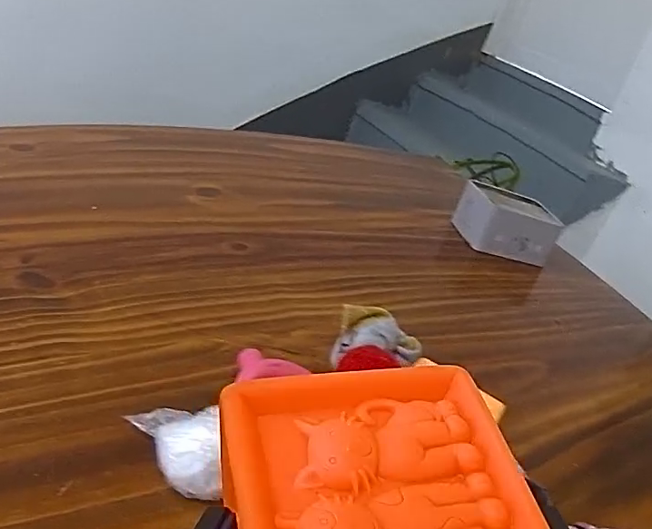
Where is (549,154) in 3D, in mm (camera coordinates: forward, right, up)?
(1593, 665, 355)

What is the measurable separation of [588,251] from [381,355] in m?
1.574

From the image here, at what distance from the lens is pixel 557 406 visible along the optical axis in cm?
39.3

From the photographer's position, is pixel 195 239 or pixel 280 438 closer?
pixel 280 438

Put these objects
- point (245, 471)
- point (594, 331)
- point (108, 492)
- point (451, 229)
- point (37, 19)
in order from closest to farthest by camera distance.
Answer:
point (245, 471), point (108, 492), point (594, 331), point (451, 229), point (37, 19)

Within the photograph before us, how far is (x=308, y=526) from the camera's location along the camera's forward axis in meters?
0.086

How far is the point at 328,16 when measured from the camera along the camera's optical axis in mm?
1860

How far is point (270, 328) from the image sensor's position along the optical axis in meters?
0.381

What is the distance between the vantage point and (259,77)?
6.216 ft

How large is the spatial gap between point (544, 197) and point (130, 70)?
1353 millimetres

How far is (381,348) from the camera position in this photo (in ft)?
1.074

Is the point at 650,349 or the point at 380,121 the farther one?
the point at 380,121

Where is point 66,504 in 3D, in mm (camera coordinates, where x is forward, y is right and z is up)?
(217, -120, -102)

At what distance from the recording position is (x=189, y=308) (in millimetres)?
375

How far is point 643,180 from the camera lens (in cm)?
149.6

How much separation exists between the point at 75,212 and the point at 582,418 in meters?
0.448

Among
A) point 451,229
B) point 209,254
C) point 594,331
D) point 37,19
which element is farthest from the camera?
point 37,19

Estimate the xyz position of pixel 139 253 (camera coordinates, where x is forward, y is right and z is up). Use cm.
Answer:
(41.9, -14.4, 1.2)

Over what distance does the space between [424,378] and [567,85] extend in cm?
203.3

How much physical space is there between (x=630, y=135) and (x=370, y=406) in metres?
1.771

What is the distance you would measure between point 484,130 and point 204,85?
0.951 m

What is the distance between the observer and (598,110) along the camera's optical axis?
168.6cm
